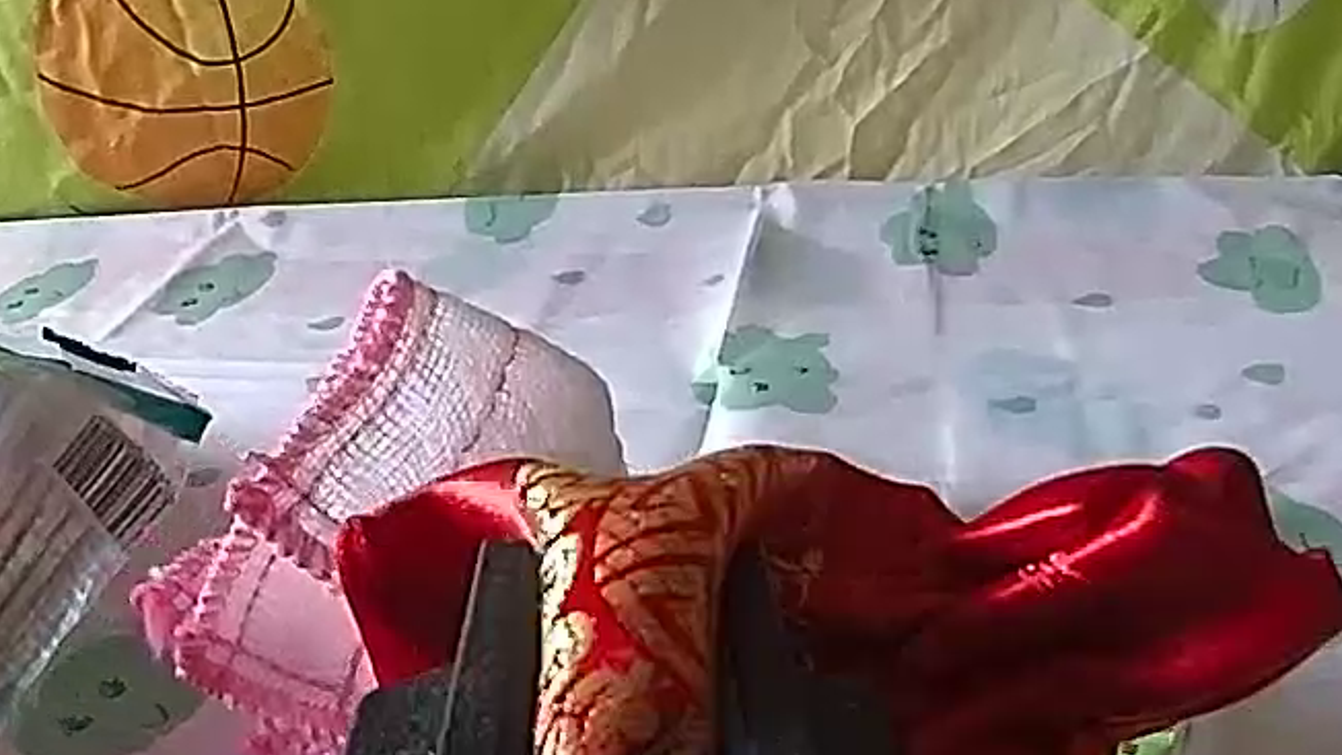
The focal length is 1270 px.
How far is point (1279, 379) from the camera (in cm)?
33.0
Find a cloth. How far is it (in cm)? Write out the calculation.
Pixel: (427, 391)
Edge pixels: (198, 686), (536, 334)
Apparent span = √((536 − 198)² + (686 − 334)²) = 488 px
True span ≈ 10.0 cm
Depth = focal length × true span / apparent span = 1270 × 10.0 / 488 = 26.0 cm
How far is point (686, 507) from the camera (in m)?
0.111
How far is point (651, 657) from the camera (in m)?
0.096
